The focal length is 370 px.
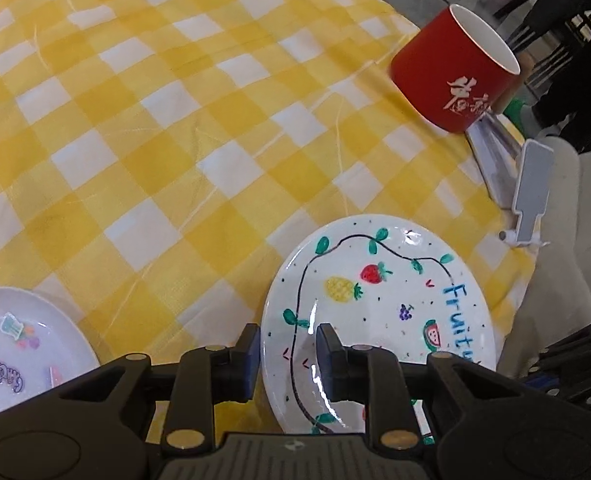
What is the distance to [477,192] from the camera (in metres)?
0.286

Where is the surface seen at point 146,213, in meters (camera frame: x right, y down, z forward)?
(-0.075, -0.014, 0.174)

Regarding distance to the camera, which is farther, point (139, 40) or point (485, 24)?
point (485, 24)

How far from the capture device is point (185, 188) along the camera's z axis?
18.7 cm

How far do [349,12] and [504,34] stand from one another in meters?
2.229

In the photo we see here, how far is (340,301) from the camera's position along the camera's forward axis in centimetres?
17.8

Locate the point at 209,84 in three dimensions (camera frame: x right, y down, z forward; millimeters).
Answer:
(-56, -101, 217)

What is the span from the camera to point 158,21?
0.220m

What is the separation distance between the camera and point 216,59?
0.227 meters

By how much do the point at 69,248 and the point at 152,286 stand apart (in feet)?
0.153

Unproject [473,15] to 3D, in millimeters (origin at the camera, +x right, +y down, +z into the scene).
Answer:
(157, -198, 248)

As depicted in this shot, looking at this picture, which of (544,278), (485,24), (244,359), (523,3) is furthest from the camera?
(523,3)

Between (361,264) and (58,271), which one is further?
(361,264)

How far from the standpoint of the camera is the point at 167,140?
192mm

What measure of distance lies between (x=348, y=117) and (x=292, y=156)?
0.208 feet

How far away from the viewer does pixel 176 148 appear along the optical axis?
0.192 meters

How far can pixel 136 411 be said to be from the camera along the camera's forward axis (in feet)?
0.235

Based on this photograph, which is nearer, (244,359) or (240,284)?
(244,359)

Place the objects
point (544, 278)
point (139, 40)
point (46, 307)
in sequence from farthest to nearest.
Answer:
point (544, 278), point (139, 40), point (46, 307)

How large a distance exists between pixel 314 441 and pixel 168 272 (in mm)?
130

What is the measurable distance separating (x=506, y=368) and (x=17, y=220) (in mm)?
368

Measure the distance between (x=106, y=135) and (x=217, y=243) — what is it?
8.9 cm

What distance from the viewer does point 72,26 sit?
0.625 ft
